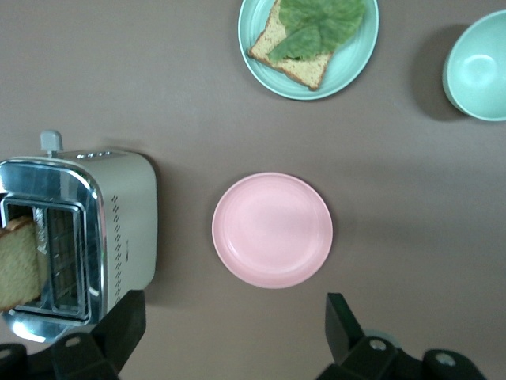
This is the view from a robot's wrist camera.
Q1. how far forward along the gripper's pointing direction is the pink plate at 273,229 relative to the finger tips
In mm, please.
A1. 359

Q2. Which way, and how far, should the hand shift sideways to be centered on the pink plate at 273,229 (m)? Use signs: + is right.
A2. 0.040

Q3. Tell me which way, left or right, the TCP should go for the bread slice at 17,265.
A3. left

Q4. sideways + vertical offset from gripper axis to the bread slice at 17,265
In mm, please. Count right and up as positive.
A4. -282, -45

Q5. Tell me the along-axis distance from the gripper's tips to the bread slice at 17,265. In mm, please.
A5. 206

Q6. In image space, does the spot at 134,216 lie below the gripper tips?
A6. no

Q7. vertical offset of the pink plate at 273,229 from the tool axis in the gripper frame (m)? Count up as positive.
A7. -0.032

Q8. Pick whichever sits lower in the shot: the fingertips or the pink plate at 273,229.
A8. the fingertips

